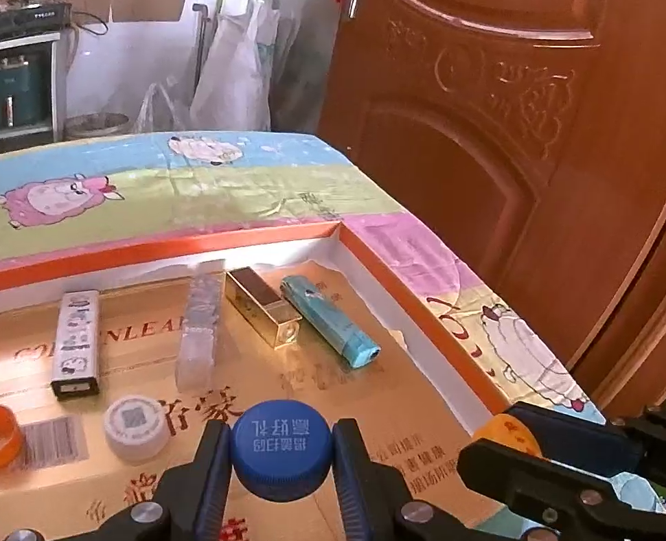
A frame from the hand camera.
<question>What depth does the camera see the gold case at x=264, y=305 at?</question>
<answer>~24.4 cm</answer>
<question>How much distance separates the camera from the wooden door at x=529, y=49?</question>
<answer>~52.8 cm</answer>
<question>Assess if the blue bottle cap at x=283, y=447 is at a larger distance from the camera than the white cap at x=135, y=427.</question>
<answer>no</answer>
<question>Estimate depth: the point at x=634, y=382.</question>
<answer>~48.2 cm</answer>
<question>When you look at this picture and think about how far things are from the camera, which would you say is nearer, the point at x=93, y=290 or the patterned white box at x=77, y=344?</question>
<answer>the patterned white box at x=77, y=344</answer>
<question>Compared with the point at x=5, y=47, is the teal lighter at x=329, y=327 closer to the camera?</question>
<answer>yes</answer>
